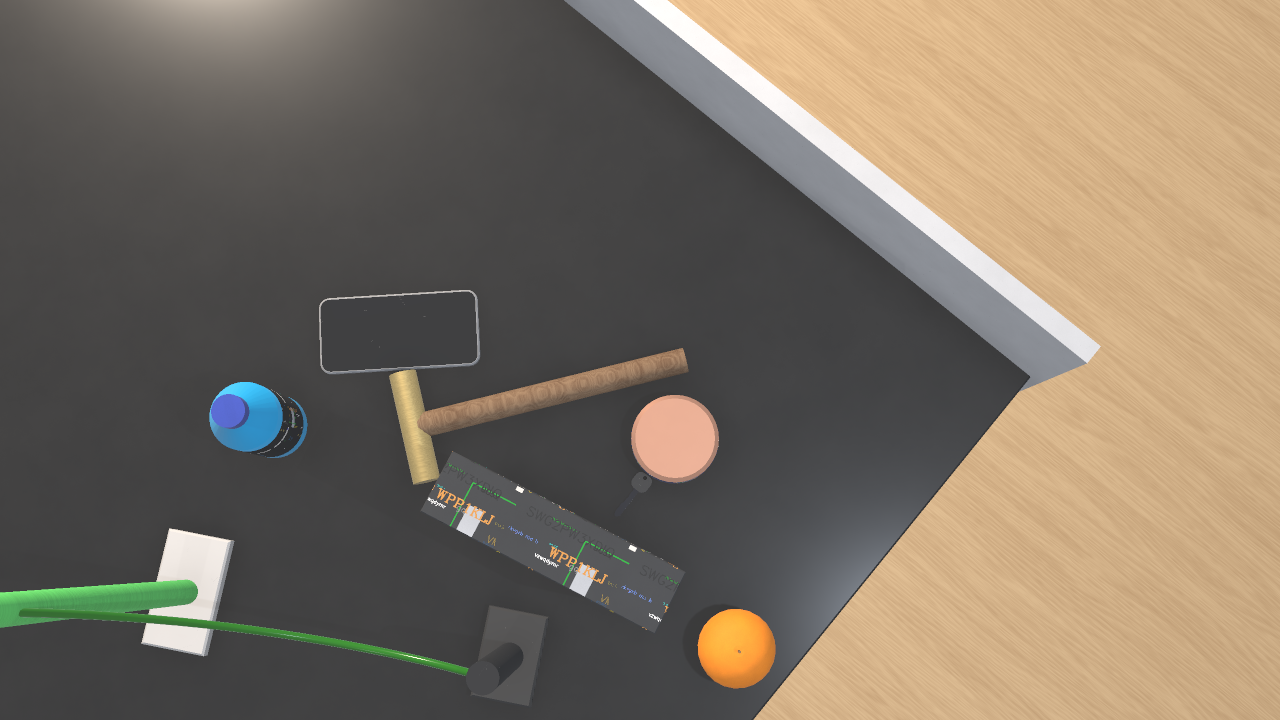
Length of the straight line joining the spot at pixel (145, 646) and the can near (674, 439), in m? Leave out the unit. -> 0.55
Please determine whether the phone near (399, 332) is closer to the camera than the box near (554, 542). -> No
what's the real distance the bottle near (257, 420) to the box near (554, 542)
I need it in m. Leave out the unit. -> 0.35
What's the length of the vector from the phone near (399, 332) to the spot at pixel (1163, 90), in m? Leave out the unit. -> 1.47
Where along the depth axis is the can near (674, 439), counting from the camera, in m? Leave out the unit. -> 1.27
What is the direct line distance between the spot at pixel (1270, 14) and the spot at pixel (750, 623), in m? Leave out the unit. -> 1.60
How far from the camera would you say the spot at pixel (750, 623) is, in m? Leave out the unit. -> 1.23
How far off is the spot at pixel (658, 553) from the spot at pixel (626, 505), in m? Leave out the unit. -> 0.06
